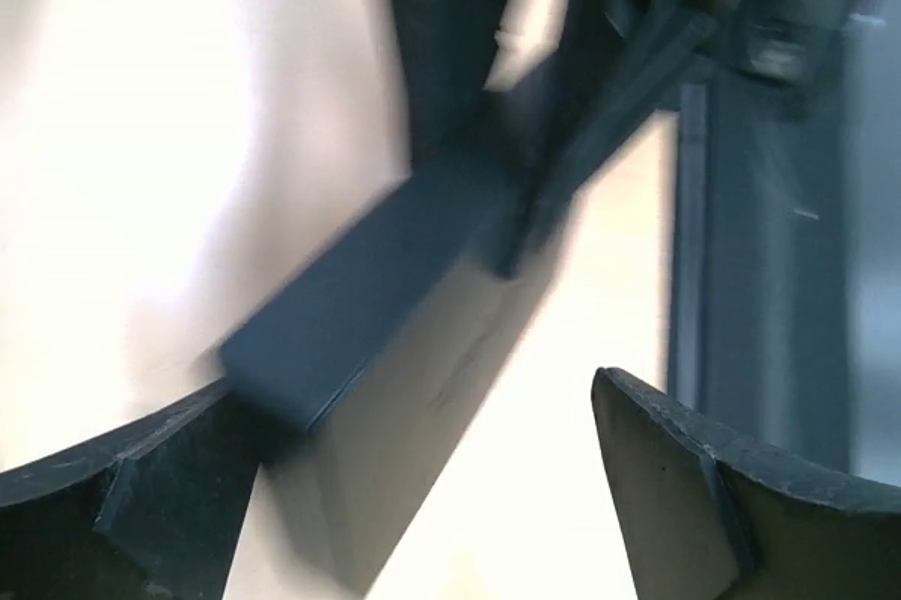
Input: Which way is the dark box at <368, 321>, left or right of the gripper jaws?
Output: left
